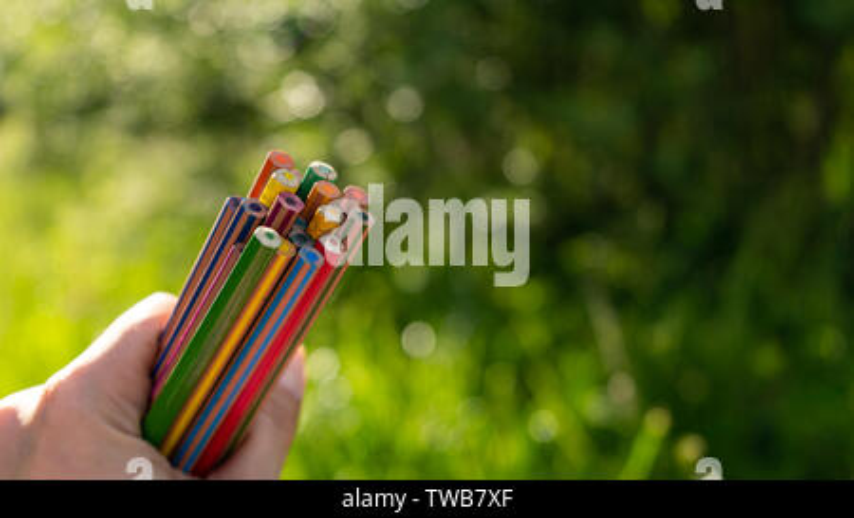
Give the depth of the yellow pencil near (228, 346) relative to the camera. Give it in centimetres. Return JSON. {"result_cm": 40.0}
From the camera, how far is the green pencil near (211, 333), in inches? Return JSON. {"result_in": 15.7}
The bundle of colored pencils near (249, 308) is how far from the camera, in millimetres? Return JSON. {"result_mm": 393}
